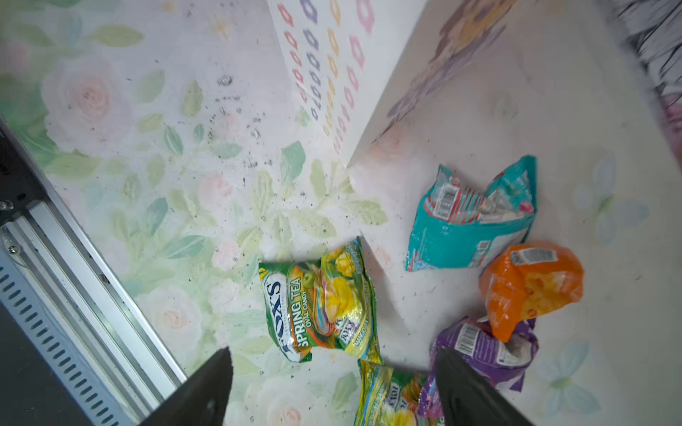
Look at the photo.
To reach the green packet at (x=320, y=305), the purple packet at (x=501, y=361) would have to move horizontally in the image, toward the left.
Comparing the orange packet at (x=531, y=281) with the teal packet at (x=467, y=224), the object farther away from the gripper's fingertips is the orange packet.
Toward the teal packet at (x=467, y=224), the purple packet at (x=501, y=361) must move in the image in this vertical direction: up.
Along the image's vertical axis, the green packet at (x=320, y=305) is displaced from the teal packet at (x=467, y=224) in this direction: down.
